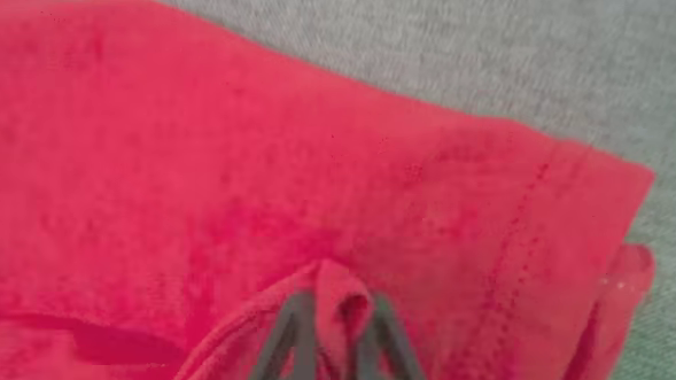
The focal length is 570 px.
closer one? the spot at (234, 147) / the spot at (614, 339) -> The spot at (614, 339)
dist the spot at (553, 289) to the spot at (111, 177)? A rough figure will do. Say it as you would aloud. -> Ten centimetres
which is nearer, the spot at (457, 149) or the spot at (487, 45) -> The spot at (457, 149)
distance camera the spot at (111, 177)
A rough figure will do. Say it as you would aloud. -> Thirteen centimetres
